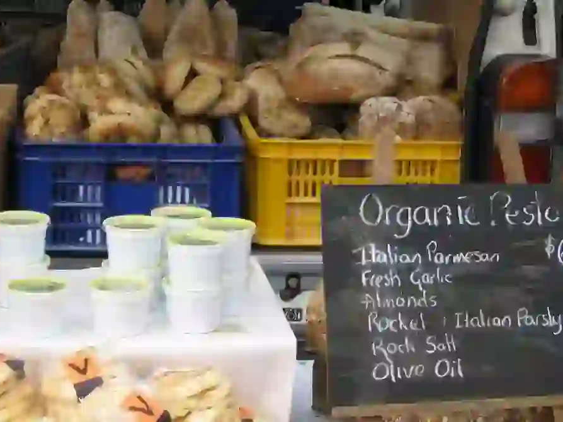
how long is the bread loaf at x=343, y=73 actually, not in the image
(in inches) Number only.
10.8
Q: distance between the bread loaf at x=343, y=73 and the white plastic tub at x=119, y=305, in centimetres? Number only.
127.4
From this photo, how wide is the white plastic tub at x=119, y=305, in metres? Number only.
0.089
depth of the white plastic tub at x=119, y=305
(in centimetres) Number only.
222.2
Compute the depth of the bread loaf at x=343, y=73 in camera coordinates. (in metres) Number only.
3.354
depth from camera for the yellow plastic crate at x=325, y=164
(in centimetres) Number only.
320.9
